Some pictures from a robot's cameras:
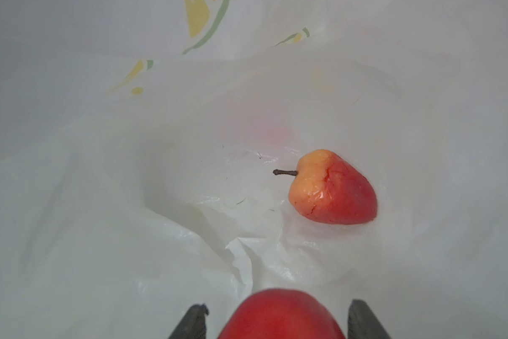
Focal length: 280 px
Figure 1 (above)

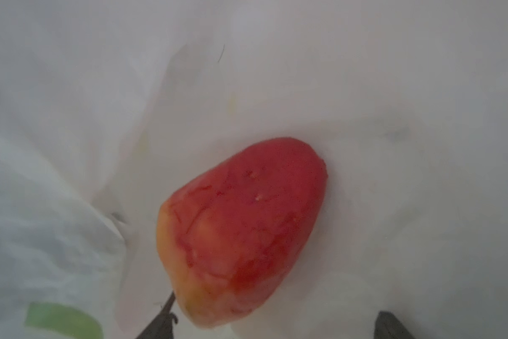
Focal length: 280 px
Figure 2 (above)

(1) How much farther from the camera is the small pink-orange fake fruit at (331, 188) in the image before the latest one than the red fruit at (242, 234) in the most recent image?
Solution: 129 mm.
